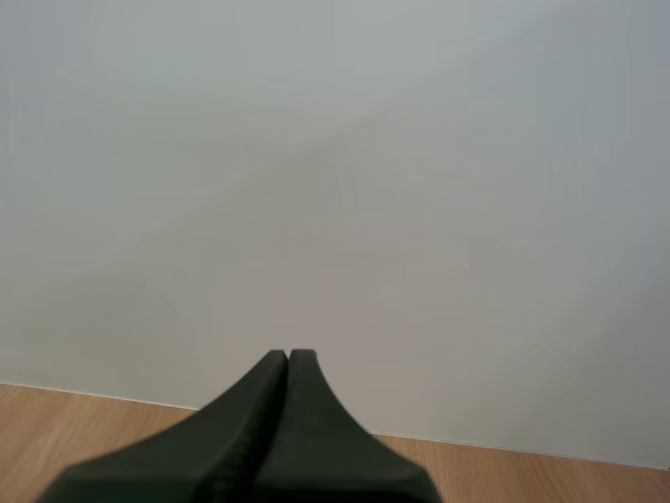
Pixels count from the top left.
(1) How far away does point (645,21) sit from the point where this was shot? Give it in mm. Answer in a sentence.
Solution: Point (645,21) has a depth from the camera of 253 millimetres.
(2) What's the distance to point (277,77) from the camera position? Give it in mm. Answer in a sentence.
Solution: Point (277,77) has a depth from the camera of 275 millimetres.
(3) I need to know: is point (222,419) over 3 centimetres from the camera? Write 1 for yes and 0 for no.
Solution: 1
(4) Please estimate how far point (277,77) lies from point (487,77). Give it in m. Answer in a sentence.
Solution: distance from point (277,77) to point (487,77) is roughly 0.141 metres
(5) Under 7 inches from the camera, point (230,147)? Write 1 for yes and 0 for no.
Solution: 0
